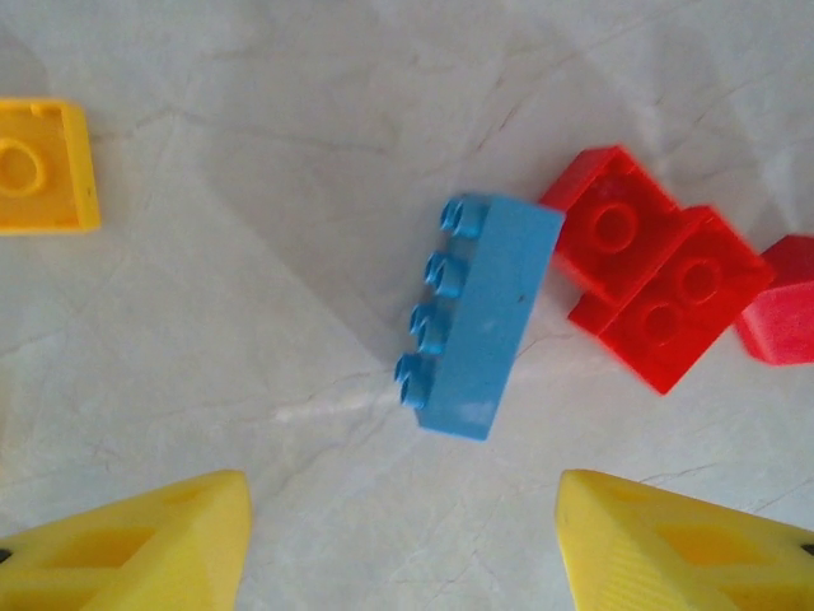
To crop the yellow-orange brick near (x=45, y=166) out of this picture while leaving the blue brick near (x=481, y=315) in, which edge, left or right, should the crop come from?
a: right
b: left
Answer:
b
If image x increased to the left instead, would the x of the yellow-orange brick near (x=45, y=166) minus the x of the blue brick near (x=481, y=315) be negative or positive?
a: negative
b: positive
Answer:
b
